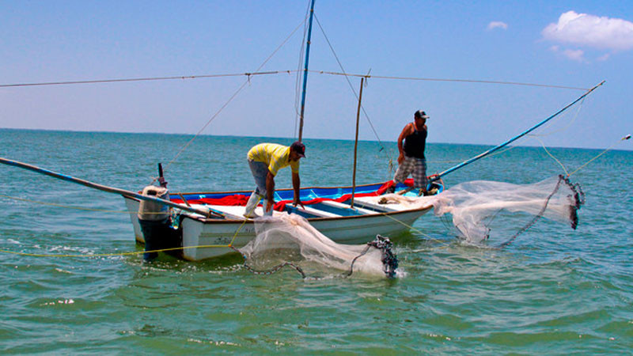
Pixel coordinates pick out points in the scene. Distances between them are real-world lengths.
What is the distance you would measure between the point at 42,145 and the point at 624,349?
62898 mm

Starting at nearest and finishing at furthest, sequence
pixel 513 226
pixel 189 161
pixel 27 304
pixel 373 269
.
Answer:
pixel 27 304, pixel 373 269, pixel 513 226, pixel 189 161

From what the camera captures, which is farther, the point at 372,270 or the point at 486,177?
the point at 486,177

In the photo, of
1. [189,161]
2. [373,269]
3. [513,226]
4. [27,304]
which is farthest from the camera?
[189,161]

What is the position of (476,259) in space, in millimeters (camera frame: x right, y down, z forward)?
(2863, 1463, 8656)

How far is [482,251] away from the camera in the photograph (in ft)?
30.6

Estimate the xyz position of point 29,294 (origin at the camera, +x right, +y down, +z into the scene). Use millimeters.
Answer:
(-3702, 1507, 6254)

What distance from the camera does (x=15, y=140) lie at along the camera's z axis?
7056 cm

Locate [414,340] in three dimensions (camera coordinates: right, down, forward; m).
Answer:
(1.07, 1.78, 5.29)

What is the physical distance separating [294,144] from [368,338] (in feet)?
9.82

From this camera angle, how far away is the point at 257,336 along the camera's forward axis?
5.23 metres

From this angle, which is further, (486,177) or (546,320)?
(486,177)

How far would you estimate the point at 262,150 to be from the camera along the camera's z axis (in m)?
7.67

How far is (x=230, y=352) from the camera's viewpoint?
484 centimetres

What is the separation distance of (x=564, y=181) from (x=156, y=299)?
7.01m

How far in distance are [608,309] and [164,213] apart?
20.7 feet

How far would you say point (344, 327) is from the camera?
5492 mm

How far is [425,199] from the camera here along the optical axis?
384 inches

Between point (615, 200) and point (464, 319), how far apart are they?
635 inches

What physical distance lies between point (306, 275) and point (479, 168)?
3499 cm

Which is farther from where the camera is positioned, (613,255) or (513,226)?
(513,226)

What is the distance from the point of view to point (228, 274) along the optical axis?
23.8 feet

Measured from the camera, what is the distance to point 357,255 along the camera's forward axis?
6934mm
